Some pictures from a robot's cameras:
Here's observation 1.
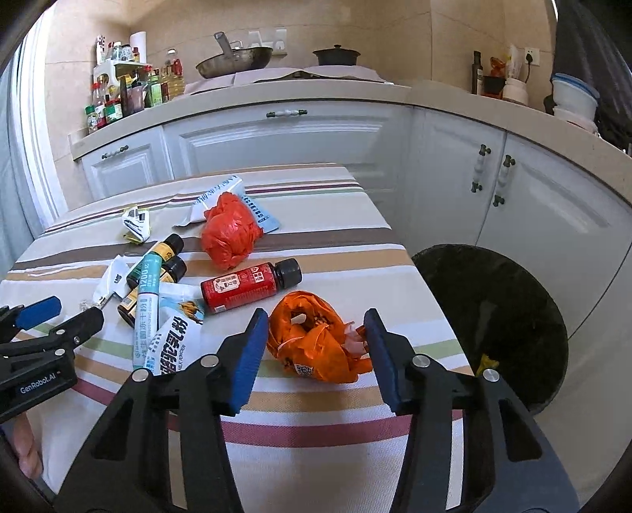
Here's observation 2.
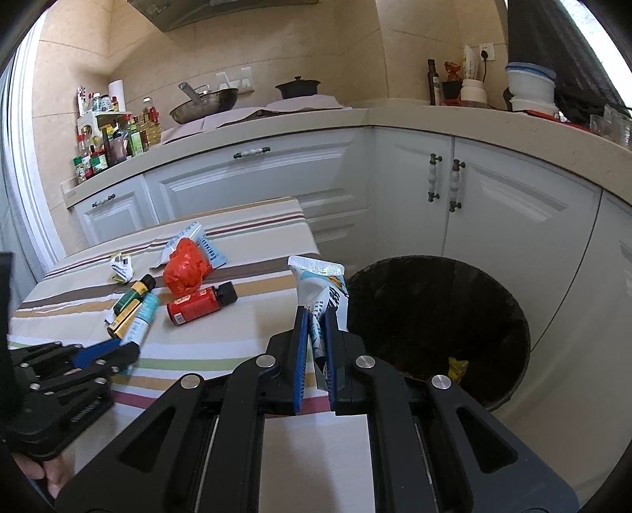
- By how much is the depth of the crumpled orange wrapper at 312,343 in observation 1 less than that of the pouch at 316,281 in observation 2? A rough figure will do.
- 5 cm.
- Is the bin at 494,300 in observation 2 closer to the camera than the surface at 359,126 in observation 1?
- Yes.
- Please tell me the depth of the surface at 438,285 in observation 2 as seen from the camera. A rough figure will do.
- About 37 cm.
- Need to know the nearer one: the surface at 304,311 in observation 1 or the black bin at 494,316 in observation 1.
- The surface at 304,311 in observation 1.
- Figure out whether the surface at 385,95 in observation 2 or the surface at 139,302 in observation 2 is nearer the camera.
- The surface at 139,302 in observation 2.
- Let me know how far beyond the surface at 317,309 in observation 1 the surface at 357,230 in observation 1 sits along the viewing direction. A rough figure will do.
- About 12 cm.
